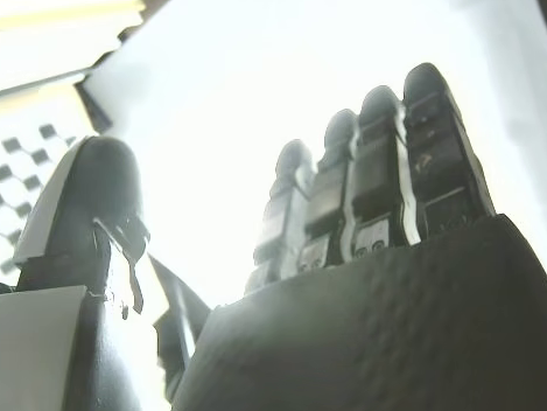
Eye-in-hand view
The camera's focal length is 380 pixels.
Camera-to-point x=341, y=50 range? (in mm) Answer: about 436 mm
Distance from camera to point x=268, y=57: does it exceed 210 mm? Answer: yes
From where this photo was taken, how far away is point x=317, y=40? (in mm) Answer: about 440 mm
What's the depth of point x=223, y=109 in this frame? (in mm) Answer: about 540 mm
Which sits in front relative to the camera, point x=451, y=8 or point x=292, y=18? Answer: point x=451, y=8
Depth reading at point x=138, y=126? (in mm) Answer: about 618 mm
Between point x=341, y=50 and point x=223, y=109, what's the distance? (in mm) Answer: about 183 mm
